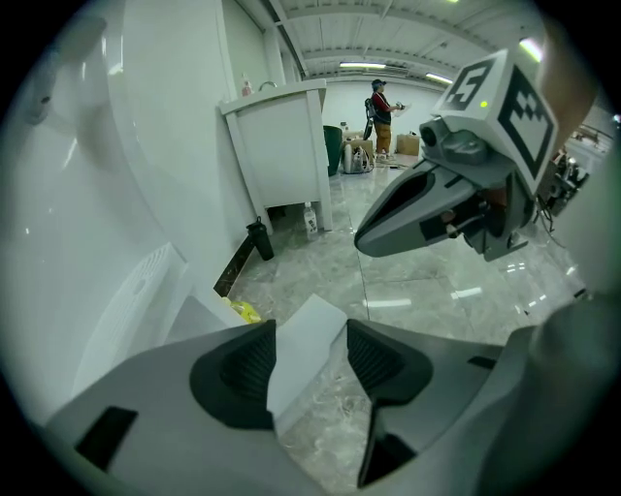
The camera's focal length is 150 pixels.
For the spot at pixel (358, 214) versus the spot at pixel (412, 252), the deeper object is the spot at pixel (358, 214).
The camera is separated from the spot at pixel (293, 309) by 54.3 cm.
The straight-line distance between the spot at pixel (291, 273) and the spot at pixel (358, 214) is 69.0 cm.
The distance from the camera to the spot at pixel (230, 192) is 66.9 cm.
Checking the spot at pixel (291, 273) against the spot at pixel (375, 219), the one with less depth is the spot at pixel (375, 219).
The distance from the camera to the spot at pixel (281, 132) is 60.2 cm.
